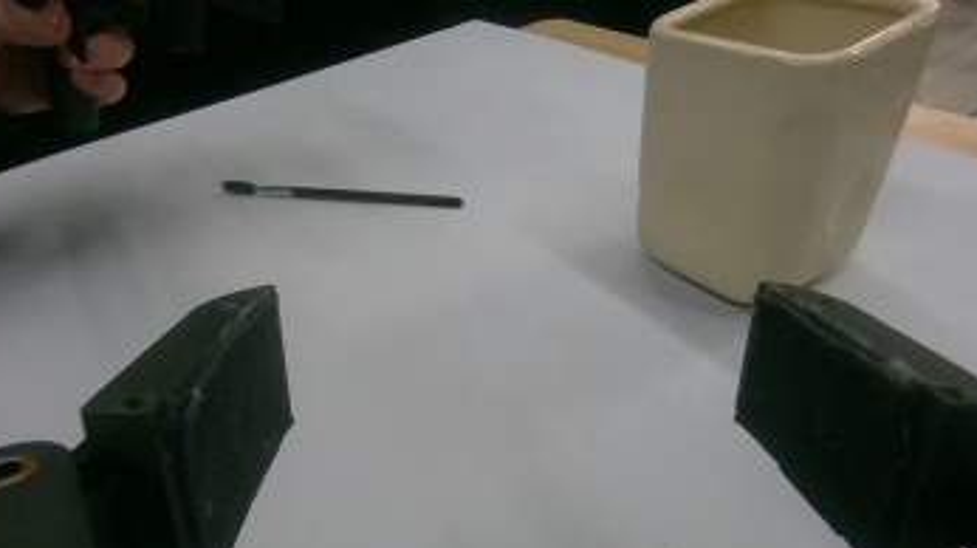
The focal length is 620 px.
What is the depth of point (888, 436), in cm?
7.3
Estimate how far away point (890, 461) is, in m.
0.073
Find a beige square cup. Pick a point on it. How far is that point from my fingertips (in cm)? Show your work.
Where the fingertips would meet: pixel (519, 374), depth ≈ 11.2 cm
Beige square cup: pixel (780, 77), depth ≈ 20.1 cm
Forward = object depth - fingertip depth = 20.1 - 11.2 = 8.9 cm
Right of the fingertips ≈ 9.3 cm
Down from the fingertips ≈ -9.2 cm
Distance = √(forward² + right² + down²) = √(8.9² + 9.3² + (-9.2)²) = 15.8 cm
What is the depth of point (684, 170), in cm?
25.1
